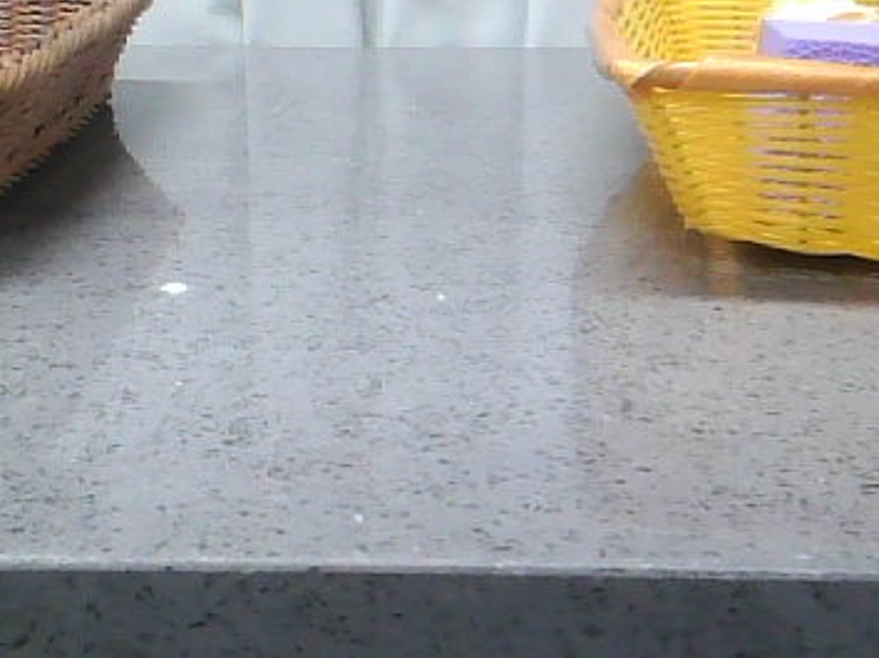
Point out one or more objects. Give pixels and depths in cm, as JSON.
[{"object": "yellow woven basket", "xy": [870, 162], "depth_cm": 35.9}]
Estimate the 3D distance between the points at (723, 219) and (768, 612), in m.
0.169
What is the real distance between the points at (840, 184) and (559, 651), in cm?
18.9
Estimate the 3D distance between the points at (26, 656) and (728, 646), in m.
0.148
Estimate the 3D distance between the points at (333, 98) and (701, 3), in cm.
26.9
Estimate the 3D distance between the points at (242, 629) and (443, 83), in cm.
65.3
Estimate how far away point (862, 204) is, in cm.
36.8
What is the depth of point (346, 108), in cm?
85.4
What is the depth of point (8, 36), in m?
0.666
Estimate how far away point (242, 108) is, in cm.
85.6
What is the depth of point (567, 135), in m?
0.848
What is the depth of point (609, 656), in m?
0.257
